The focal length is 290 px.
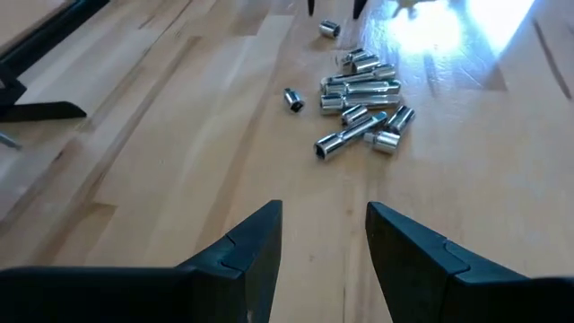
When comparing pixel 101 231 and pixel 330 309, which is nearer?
pixel 330 309

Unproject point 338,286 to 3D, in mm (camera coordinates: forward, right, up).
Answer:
(174, 29, -74)

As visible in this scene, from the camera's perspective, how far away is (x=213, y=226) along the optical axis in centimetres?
20.6

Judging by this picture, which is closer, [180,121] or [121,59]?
[180,121]

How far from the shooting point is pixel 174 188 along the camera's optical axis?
22.9 centimetres

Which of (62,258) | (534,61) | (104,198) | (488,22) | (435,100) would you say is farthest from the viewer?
(488,22)

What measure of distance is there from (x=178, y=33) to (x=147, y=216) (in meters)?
0.276

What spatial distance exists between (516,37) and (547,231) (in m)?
0.241

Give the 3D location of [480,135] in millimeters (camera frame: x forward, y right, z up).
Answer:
(236, 156, 24)

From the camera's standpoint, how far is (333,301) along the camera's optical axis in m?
0.170

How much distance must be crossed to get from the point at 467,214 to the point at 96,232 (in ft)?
0.863

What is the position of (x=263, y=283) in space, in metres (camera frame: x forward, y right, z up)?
(0.075, -0.007, -0.031)

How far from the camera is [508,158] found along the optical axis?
21.9cm

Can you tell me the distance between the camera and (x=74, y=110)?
288 mm

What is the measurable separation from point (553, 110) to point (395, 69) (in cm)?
13.8

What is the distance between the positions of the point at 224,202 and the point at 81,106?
0.703ft

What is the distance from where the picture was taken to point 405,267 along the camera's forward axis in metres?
0.072

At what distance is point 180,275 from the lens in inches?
1.41

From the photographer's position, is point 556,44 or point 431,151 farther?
point 556,44

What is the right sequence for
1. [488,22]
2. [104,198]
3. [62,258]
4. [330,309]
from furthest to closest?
[488,22], [104,198], [62,258], [330,309]

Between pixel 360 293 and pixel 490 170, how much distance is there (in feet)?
0.448

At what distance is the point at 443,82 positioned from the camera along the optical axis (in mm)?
279

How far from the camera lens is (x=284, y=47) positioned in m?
0.341
